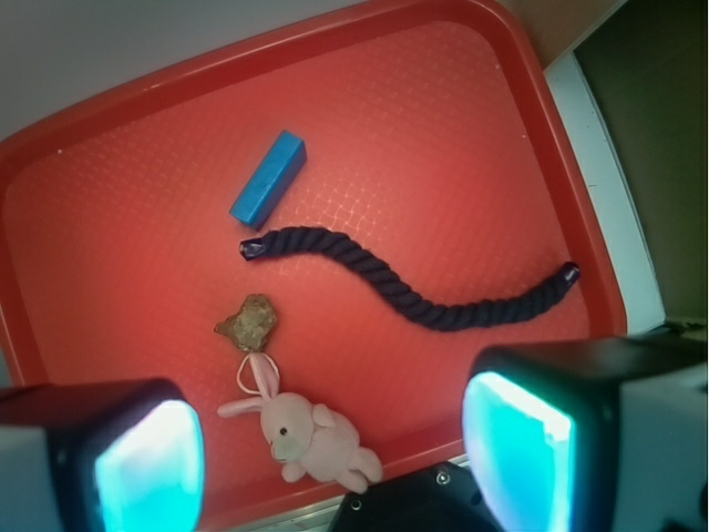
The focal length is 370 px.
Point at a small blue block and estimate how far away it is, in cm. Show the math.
Pixel: (268, 181)
Edge pixels: (243, 222), (299, 137)
Size in the image = sqrt((299 - 243)**2 + (222 - 137)**2) = 102 px
Physical size ~ 6.3 cm
Depth = focal length * physical size / size in the image = 370 * 6.3 / 102 = 22.9 cm
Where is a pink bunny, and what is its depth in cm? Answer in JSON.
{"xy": [305, 436], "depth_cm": 21.7}
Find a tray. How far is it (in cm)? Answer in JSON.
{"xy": [134, 100], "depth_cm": 24.1}
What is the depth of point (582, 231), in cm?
23.9
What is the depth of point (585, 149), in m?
0.25
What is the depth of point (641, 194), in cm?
24.1
